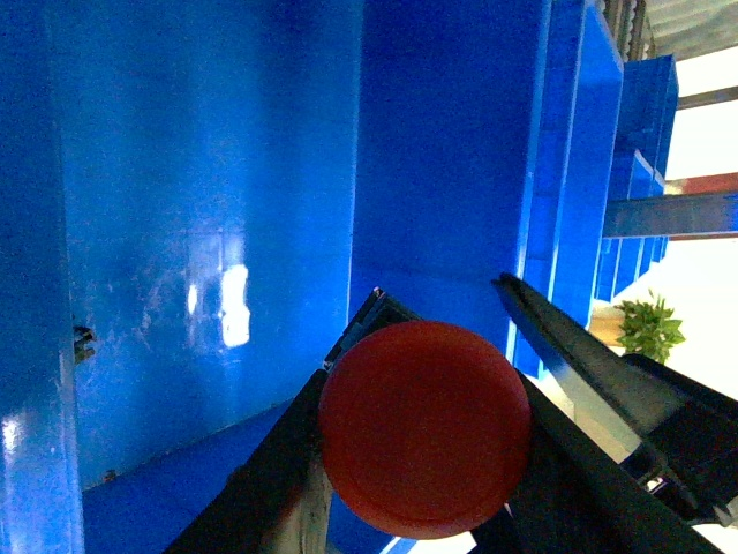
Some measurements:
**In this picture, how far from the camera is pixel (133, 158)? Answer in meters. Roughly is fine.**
0.27

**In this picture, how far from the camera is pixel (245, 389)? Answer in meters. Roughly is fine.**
0.36

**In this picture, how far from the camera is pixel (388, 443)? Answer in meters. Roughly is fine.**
0.08

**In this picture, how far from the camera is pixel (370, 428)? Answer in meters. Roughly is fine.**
0.08

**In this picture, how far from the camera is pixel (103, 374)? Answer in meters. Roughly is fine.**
0.27

